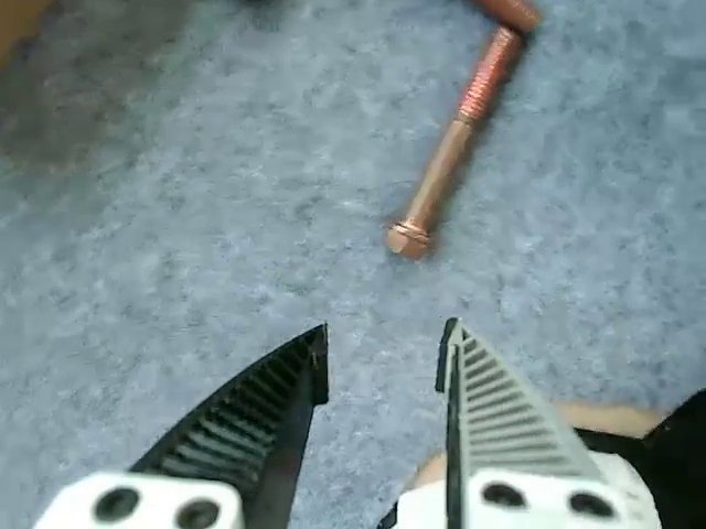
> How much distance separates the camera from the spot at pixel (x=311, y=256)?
6.7in
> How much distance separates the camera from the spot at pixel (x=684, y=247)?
6.4in
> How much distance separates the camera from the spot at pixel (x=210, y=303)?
7.0in
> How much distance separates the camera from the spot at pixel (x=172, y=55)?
6.0in
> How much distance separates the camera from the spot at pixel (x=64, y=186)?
6.5in
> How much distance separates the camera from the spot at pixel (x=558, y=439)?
3.4in
